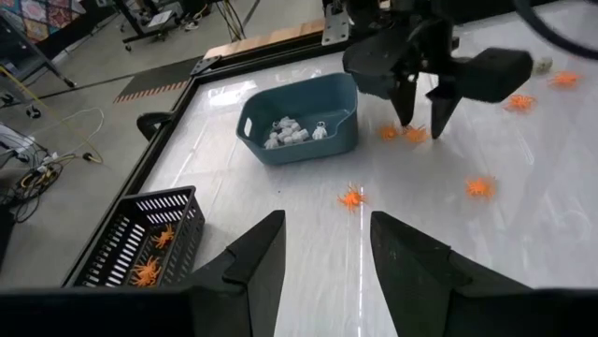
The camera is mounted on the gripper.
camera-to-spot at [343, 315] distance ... 257mm
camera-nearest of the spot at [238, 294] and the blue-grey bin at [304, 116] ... the spot at [238, 294]
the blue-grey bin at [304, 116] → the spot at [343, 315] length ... 279mm
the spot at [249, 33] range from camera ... 2993mm
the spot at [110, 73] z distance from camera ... 3558mm
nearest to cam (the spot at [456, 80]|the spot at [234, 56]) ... the spot at [456, 80]
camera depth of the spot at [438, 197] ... 302mm
